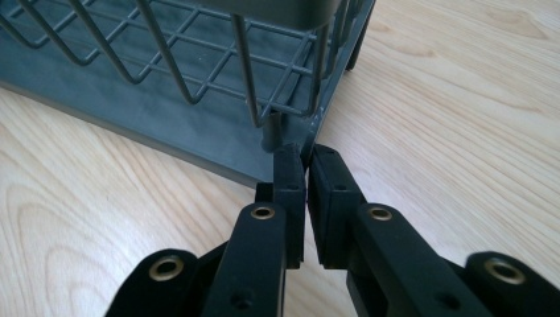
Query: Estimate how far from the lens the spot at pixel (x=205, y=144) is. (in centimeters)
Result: 13.9 cm.
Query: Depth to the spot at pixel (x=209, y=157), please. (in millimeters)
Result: 132 mm.
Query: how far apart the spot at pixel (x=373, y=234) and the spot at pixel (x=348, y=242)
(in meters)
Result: 0.016 m.
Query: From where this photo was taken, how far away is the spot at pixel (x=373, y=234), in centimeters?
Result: 6.5 cm.
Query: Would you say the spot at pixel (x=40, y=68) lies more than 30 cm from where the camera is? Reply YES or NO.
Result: NO.
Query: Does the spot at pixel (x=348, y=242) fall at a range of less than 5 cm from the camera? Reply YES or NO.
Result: NO.
